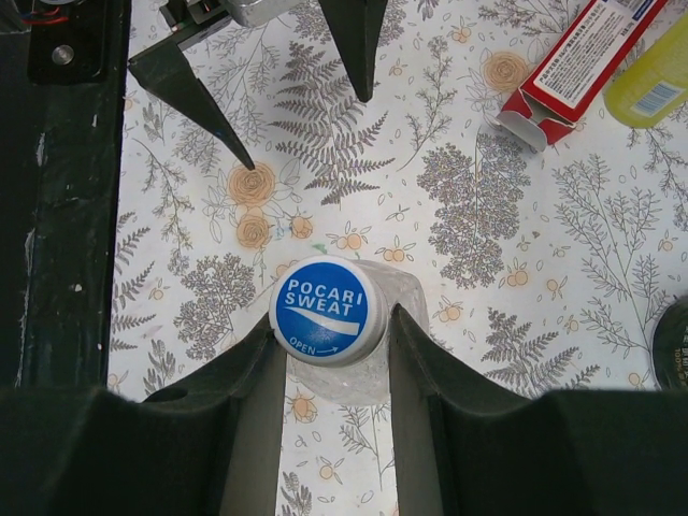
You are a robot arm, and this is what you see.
Measured from the fingertips, the blue bottle cap @ 328,310 is 4.1 centimeters away.
